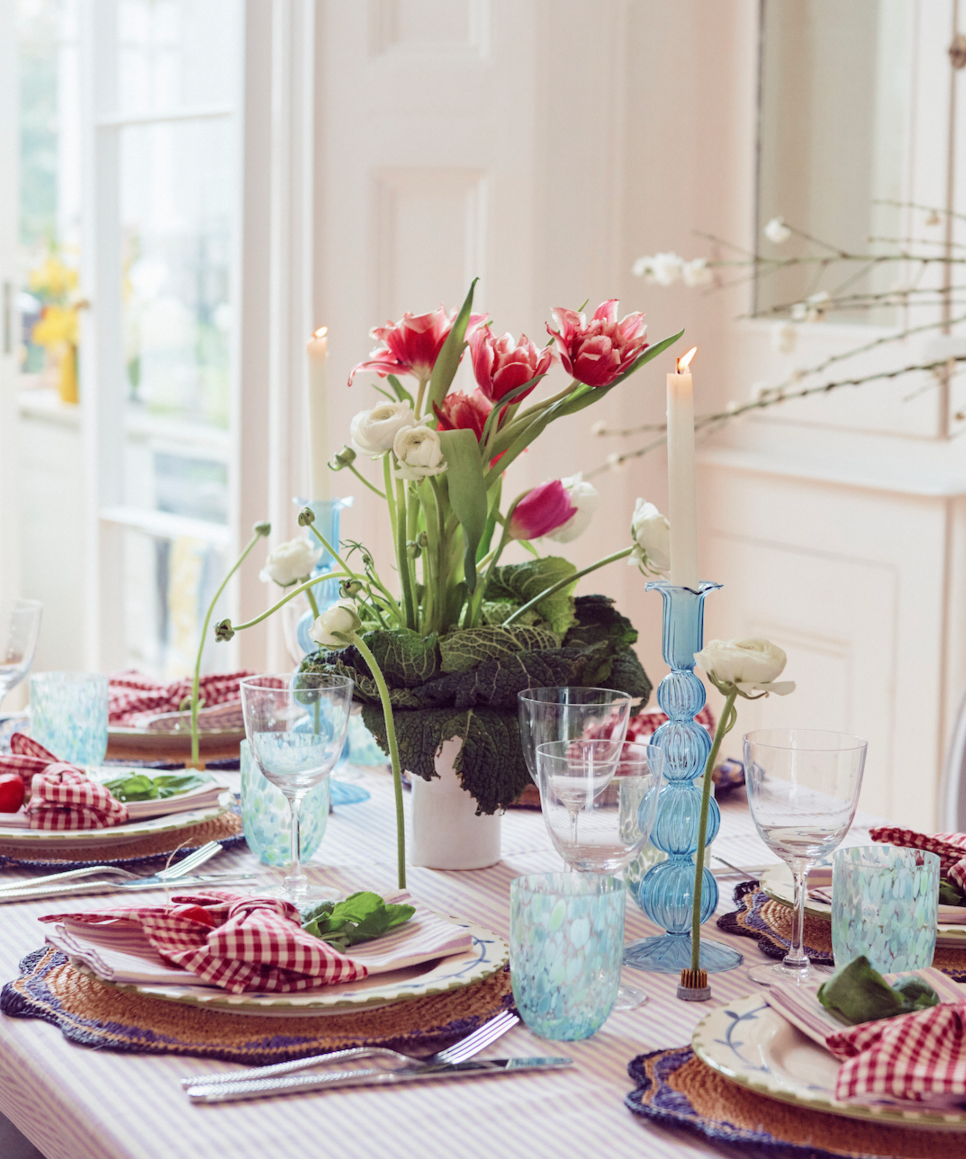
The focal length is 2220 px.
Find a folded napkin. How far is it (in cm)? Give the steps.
Location: (239, 942)
Edges: (48, 939), (465, 949)
Size in the image = sqrt((465 - 48)**2 + (949 - 939)**2) = 417 px
Real size ~ 25.7 cm
Depth = focal length * real size / size in the image = 2220 * 25.7 / 417 = 136.8 cm
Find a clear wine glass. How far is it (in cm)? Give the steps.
Location: (600, 809)
Edges: (590, 742), (628, 1009)
Size in the image = sqrt((628 - 590)**2 + (1009 - 742)**2) = 270 px
Real size ~ 17.0 cm
Depth = focal length * real size / size in the image = 2220 * 17.0 / 270 = 139.8 cm
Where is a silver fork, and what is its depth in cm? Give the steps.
Location: (369, 1052)
Edges: (181, 1082), (515, 1024)
Size in the image = sqrt((515 - 181)**2 + (1082 - 1024)**2) = 339 px
Real size ~ 19.9 cm
Depth = focal length * real size / size in the image = 2220 * 19.9 / 339 = 130.3 cm
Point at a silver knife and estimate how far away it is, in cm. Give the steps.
Location: (368, 1078)
Edges: (190, 1092), (573, 1061)
Size in the image = sqrt((573 - 190)**2 + (1092 - 1061)**2) = 384 px
Real size ~ 21.8 cm
Depth = focal length * real size / size in the image = 2220 * 21.8 / 384 = 126.0 cm
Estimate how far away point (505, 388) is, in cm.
157.8
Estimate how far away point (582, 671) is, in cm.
168.0
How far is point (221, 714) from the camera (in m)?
2.001
